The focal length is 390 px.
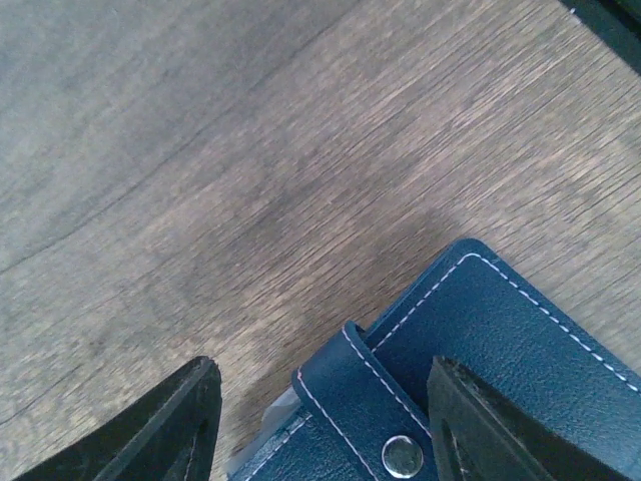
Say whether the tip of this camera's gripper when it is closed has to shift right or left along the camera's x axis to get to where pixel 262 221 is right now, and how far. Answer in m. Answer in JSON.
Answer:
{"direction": "left", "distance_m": 0.019}

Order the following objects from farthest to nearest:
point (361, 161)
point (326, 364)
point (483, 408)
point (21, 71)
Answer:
point (21, 71), point (361, 161), point (326, 364), point (483, 408)

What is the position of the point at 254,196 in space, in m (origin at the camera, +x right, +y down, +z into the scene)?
(-0.020, -0.014, 0.125)

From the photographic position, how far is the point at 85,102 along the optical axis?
13.8 centimetres

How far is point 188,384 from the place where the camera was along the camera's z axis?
7.8 cm

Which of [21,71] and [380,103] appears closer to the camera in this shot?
[380,103]

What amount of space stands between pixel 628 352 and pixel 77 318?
0.170 meters

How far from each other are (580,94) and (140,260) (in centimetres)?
14.5

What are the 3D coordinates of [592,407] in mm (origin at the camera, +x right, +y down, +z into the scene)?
(63, 38, 89)

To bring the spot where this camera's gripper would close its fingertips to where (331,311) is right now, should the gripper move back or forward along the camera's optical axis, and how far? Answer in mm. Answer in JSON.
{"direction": "forward", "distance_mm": 24}

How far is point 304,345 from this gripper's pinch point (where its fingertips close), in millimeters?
25

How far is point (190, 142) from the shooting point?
130mm

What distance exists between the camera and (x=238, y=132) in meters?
0.127

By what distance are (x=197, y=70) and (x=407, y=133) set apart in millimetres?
73

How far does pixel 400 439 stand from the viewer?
0.300 feet

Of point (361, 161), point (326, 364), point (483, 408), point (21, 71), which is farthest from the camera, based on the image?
point (21, 71)

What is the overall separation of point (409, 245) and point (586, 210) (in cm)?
5.0

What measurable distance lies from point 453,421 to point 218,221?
8.8 centimetres

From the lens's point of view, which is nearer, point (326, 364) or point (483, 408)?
point (483, 408)

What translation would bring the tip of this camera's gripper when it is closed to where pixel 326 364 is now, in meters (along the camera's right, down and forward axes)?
(0.000, -0.003, 0.004)

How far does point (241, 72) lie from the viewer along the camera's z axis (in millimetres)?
129

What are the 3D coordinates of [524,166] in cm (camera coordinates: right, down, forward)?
(6.0, -2.1, 11.3)

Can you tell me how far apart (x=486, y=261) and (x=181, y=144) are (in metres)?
0.101

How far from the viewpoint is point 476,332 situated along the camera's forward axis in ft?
0.310

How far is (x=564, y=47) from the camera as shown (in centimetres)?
11.3

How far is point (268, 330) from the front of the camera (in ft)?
0.401
